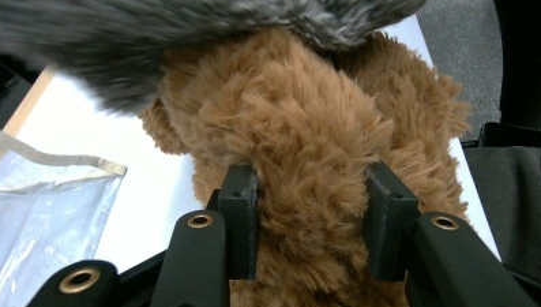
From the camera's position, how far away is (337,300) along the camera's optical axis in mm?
89

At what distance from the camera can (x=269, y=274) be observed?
0.09m

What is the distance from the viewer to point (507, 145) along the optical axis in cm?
37.3

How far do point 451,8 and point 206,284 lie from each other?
1.43m

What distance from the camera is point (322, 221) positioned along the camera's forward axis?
0.09 m

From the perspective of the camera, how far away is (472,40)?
1.03 metres

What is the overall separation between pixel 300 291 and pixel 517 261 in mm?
251

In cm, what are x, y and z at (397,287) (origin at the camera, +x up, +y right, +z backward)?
(-4.0, 3.8, -8.7)

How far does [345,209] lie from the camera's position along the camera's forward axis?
0.273 feet

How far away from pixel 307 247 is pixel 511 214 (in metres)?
0.27

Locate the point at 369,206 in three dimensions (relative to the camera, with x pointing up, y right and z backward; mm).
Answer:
(-15, 28, -82)

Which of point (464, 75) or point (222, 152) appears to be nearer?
point (222, 152)

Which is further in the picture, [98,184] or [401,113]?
[98,184]

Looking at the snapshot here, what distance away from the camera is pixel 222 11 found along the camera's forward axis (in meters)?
0.10

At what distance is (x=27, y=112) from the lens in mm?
417

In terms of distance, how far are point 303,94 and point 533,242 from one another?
0.27m

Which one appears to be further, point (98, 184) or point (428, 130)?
point (98, 184)
